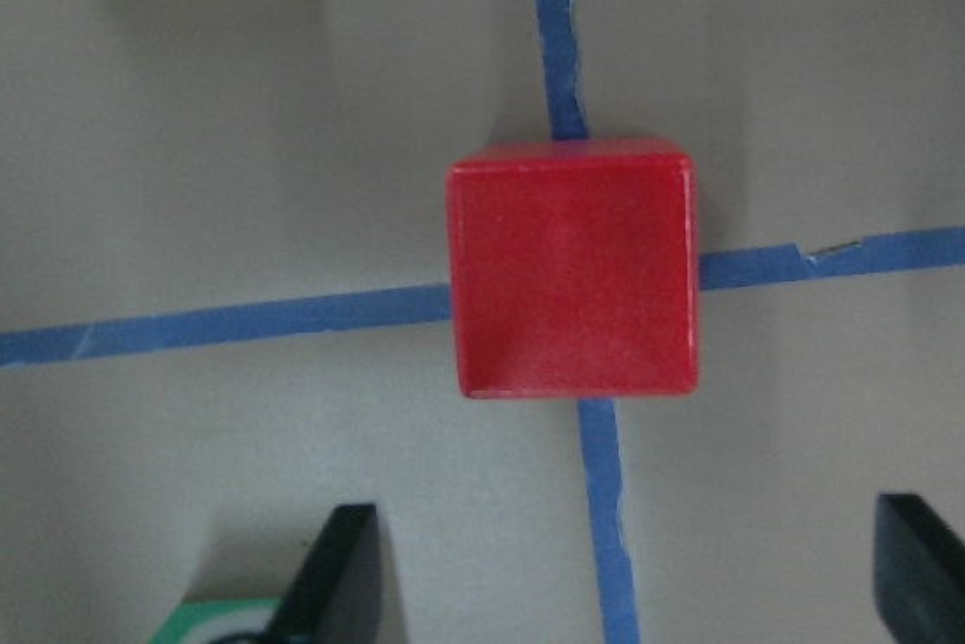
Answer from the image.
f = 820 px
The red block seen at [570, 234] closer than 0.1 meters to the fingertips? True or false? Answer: true
